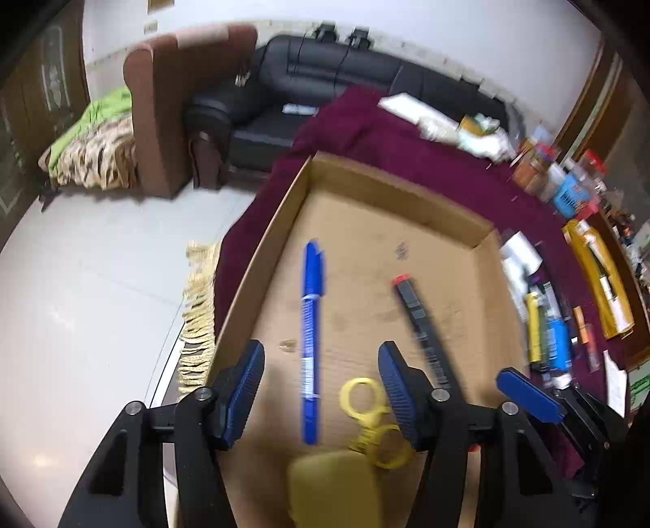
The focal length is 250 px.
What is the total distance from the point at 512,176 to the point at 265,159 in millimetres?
995

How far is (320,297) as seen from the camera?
171mm

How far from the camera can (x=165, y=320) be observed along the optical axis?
2.838 ft

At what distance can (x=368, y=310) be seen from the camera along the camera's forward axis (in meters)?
0.174

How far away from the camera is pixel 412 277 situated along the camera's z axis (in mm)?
200

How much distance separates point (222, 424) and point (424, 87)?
64.83 inches

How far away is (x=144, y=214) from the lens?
1.102m

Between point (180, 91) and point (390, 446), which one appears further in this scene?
point (180, 91)

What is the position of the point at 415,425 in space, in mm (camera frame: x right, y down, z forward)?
(30, 46, 65)

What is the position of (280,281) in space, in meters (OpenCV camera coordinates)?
(-0.029, 0.001, 0.173)

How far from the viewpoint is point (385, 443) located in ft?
0.409

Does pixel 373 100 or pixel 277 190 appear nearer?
pixel 277 190

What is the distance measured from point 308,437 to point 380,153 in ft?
1.173

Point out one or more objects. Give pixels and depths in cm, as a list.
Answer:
- cardboard tray [293,190]: 18.0 cm
- blue marker [312,325]: 15.5 cm
- yellow clip [368,410]: 13.5 cm

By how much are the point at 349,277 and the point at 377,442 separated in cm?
11.8

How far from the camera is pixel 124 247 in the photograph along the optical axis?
986mm

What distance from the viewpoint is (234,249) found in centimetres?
18.7

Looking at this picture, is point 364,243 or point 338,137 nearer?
point 364,243
